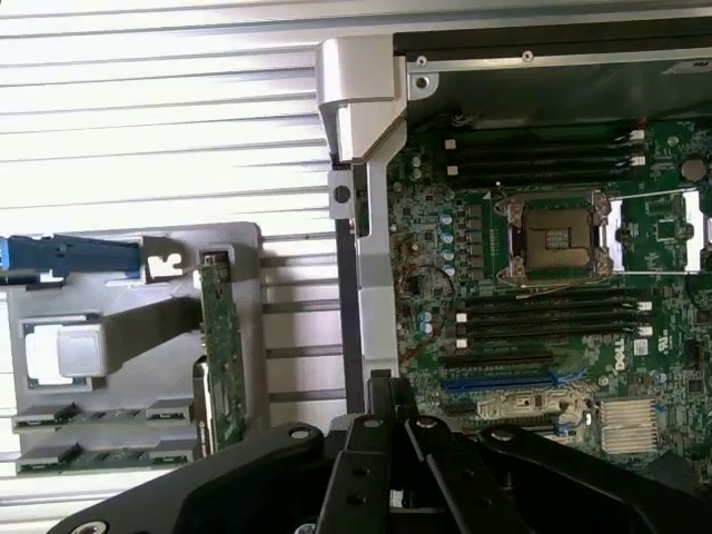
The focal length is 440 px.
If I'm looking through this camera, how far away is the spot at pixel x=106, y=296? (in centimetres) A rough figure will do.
37 centimetres.

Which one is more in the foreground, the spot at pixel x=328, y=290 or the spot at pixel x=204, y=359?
The spot at pixel x=204, y=359.

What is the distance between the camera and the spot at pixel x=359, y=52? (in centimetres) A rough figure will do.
20 centimetres.

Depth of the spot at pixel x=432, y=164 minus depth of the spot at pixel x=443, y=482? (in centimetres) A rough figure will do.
27 centimetres.

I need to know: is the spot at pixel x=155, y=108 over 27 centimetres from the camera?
Yes.

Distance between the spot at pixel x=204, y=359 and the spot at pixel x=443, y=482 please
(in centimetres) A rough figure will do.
26 centimetres.

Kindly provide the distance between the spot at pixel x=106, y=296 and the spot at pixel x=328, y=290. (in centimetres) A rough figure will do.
19 centimetres.

